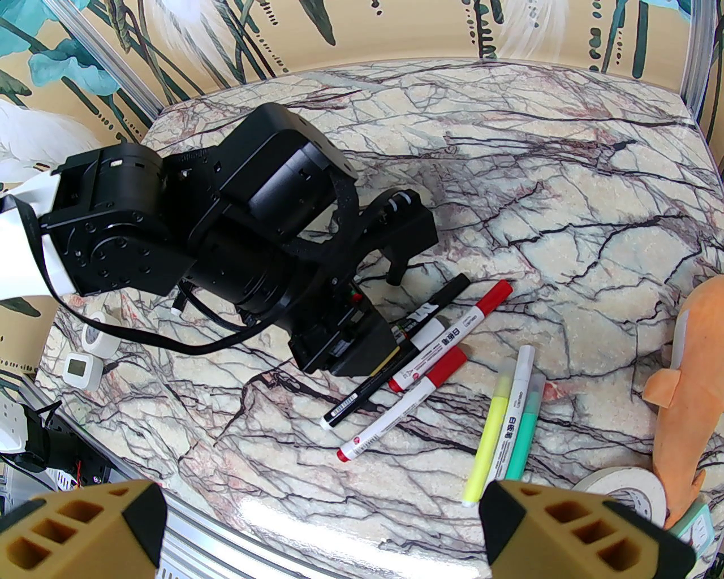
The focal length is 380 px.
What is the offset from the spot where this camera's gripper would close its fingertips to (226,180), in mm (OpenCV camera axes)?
(-55, -108, 100)

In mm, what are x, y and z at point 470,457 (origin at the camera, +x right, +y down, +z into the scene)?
(123, 141, 288)

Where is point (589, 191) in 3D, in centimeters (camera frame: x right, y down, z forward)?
(29.4, -11.3, 33.5)

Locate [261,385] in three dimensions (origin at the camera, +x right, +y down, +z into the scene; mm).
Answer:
(-69, 97, 389)

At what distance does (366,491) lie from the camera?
307 mm

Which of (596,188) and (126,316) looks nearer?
(596,188)

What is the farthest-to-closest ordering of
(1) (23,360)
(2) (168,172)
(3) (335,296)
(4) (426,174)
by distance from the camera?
1. (1) (23,360)
2. (4) (426,174)
3. (3) (335,296)
4. (2) (168,172)

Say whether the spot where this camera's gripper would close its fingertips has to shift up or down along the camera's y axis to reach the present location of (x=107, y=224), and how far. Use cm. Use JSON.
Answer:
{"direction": "up", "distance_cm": 8.2}

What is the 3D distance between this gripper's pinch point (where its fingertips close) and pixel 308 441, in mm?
273

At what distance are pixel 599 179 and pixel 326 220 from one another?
1.109 ft

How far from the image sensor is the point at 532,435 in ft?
0.867

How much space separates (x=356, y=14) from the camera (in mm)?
495

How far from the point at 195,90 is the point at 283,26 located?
0.307 metres

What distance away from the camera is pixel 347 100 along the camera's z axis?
1.743 feet

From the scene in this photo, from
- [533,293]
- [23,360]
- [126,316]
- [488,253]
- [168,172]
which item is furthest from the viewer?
[23,360]

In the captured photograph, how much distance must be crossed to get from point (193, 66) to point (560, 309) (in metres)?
0.814

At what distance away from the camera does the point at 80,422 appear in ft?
1.556

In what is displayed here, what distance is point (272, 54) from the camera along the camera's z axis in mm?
620

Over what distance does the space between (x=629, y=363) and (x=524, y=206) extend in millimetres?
201

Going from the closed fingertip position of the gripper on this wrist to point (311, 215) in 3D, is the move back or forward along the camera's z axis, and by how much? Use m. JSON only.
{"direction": "forward", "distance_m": 0.124}

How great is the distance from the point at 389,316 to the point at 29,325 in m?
0.743

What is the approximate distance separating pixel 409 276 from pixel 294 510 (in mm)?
258

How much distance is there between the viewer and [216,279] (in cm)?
22.5

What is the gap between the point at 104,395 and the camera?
47.3 centimetres

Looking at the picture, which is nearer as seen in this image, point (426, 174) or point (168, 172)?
point (168, 172)

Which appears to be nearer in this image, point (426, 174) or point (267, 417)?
point (267, 417)

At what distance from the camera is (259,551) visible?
31.2 centimetres
